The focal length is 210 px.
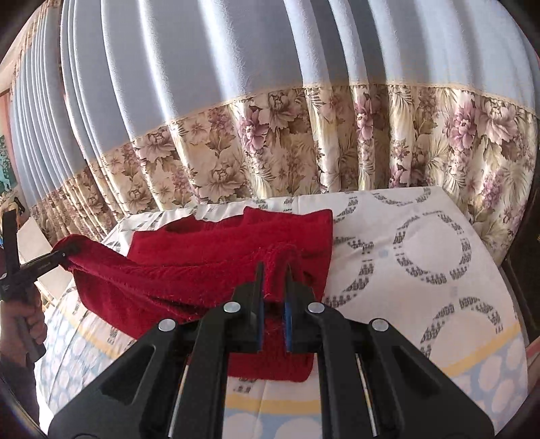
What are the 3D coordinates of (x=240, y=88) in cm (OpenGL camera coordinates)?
(-7.7, 32.5, -46.0)

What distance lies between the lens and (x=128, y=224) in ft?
1.935

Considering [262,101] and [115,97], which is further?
[115,97]

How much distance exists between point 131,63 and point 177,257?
0.723m

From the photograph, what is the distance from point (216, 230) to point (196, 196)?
359mm

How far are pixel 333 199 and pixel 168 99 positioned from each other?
55.3cm

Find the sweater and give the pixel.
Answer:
(203, 270)

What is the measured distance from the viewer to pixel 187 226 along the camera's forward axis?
1.502 feet

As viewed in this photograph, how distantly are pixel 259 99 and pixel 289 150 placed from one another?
208 mm

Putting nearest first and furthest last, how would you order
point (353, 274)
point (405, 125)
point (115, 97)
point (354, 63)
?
point (353, 274) < point (354, 63) < point (405, 125) < point (115, 97)

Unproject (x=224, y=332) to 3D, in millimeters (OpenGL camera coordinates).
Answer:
(-16, -42, -65)

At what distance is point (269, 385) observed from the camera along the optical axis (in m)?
0.179

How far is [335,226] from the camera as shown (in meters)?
0.375

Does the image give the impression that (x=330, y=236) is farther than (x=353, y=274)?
Yes

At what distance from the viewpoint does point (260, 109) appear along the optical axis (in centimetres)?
49.6

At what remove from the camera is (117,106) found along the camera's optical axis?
0.580m

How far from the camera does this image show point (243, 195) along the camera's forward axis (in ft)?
2.523

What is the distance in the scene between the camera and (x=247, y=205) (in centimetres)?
51.5
